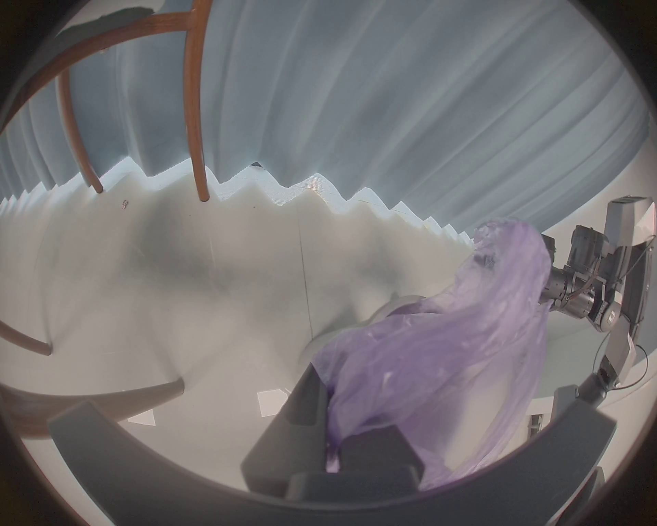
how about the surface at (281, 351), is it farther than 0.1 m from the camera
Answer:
yes
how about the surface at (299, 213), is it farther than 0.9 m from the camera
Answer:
no
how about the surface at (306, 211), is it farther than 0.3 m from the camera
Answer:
yes
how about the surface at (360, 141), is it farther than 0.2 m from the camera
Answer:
yes
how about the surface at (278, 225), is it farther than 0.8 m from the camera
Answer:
no
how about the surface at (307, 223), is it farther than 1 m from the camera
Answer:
no
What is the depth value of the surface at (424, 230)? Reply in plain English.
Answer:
0.764 m, roughly.
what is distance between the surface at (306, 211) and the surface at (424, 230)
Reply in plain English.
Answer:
My estimate is 0.578 m.
